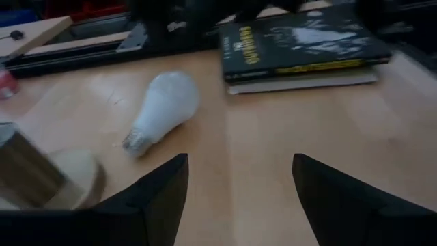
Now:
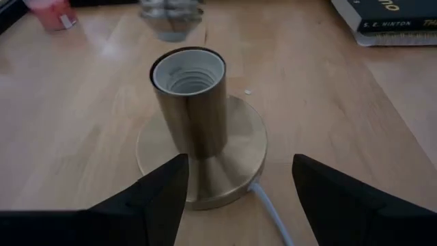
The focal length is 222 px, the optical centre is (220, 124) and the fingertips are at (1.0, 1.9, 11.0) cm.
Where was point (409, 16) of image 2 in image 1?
[262, 67]
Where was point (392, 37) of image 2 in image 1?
[253, 85]
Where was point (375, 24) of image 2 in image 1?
[235, 75]
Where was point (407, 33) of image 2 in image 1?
[265, 80]
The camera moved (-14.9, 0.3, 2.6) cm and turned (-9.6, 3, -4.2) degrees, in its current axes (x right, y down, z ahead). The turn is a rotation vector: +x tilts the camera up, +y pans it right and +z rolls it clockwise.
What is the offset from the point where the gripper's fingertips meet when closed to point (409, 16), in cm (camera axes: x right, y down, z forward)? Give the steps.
In image 1: (262, 67)
Lens distortion: small
Corrected for the turn = (262, 67) rotated by (9.6, -3, 4.2) degrees = (258, 29)
Shift in x = 258 − 409 = -151 px
Pixels from centre = 258 − 220 = 38 px
Depth = (focal length × move right − pixels from centre × move ahead) ÷ shift = (222 × (-14.9) − 38 × 2.6) ÷ (-151) = (-3307.8 − 98.8) ÷ (-151) = -3406.6 ÷ (-151) = 22.6 cm
Right of the camera ≈ 19.5 cm
Down from the camera ≈ -11.2 cm
From the fingertips = (right, down, depth) − fingertips = (19.5, -11.2, 22.6) − (1.0, 1.9, 11.0) = (18.5, -13.1, 11.6) cm
Would the fingertips close on that exact spot? no
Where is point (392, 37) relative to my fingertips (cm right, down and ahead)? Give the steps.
In image 1: (253, 85)
Lens distortion: small
Corrected for the turn = (253, 85) rotated by (9.6, -3, 4.2) degrees = (247, 48)
Shift in x = 247 − 392 = -145 px
Pixels from centre = 247 − 220 = 27 px
Depth = (focal length × move right − pixels from centre × move ahead) ÷ shift = (222 × (-14.9) − 27 × 2.6) ÷ (-145) = (-3307.8 − 70.2) ÷ (-145) = -3378 ÷ (-145) = 23.3 cm
Right of the camera ≈ 18.3 cm
Down from the camera ≈ -9.2 cm
From the fingertips = (right, down, depth) − fingertips = (18.3, -9.2, 23.3) − (1.0, 1.9, 11.0) = (17.3, -11.1, 12.3) cm
Would the fingertips close on that exact spot? no
